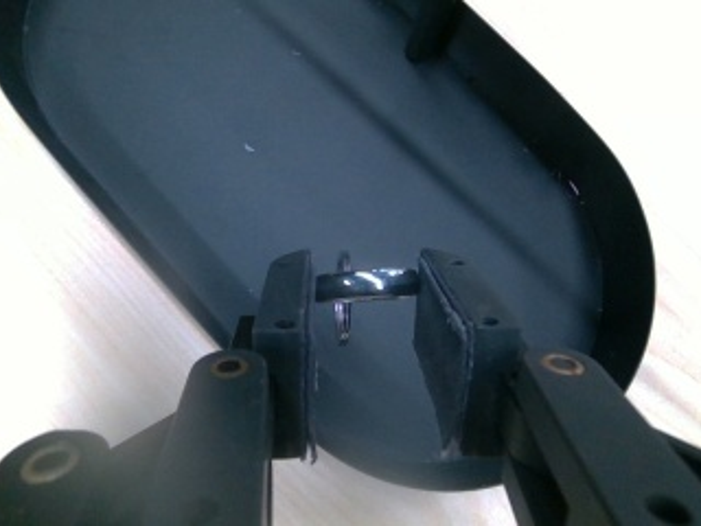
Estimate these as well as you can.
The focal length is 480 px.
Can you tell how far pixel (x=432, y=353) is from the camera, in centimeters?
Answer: Roughly 9.4 centimeters.
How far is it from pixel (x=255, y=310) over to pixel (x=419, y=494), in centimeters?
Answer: Roughly 9.6 centimeters.
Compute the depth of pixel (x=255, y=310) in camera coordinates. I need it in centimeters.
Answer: Roughly 18.9 centimeters.
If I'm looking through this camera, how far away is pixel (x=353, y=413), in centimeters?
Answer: Roughly 18.7 centimeters.
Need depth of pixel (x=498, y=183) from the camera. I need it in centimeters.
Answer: Roughly 20.6 centimeters.
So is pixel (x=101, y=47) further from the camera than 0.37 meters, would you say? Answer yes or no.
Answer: No.
